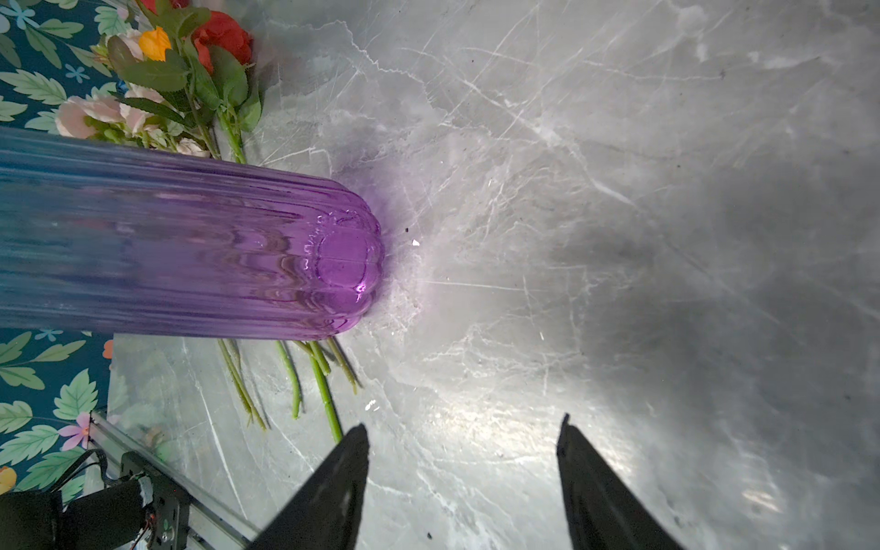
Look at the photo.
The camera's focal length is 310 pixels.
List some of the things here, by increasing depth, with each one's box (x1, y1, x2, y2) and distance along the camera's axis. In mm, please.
purple blue glass vase: [0, 129, 384, 340]; 129 mm
red rose: [192, 11, 253, 74]; 314 mm
orange flower: [138, 27, 171, 61]; 335 mm
pink flower: [120, 83, 165, 133]; 342 mm
pink flower: [176, 138, 210, 158]; 358 mm
pink flower: [68, 96, 124, 123]; 365 mm

